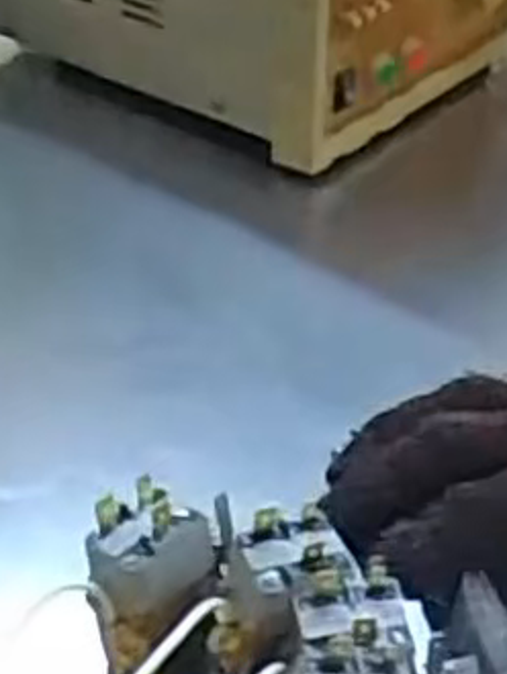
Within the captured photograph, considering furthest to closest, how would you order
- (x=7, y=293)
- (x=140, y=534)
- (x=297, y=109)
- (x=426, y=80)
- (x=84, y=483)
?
1. (x=426, y=80)
2. (x=297, y=109)
3. (x=7, y=293)
4. (x=84, y=483)
5. (x=140, y=534)

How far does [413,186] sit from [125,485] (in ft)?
0.94

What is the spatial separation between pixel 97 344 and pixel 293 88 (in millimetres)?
178

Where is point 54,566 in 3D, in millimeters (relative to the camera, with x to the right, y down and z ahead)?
(-69, 79, 455)

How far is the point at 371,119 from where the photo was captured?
0.67 m

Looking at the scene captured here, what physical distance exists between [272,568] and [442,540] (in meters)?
0.07

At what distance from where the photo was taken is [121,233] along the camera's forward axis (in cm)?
58.5

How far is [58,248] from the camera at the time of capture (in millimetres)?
579

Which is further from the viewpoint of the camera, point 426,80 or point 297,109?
point 426,80

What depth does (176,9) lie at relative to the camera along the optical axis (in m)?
0.64

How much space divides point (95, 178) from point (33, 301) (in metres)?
0.10

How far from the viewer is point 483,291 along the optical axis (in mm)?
696

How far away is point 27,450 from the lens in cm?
48.5

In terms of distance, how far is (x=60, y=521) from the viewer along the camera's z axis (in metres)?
0.46

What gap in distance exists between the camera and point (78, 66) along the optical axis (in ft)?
2.33

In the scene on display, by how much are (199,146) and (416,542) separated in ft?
1.06

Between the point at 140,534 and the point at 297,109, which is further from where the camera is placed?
the point at 297,109

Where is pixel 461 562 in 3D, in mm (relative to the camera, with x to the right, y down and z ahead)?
(62, 67, 382)

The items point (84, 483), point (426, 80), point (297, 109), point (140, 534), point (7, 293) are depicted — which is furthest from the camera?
point (426, 80)

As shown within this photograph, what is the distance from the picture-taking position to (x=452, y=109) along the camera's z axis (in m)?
0.71

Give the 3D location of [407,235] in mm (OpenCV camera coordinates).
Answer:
(83, -54, 677)

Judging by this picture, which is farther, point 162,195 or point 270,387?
point 162,195

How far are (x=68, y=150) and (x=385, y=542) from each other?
34.6cm
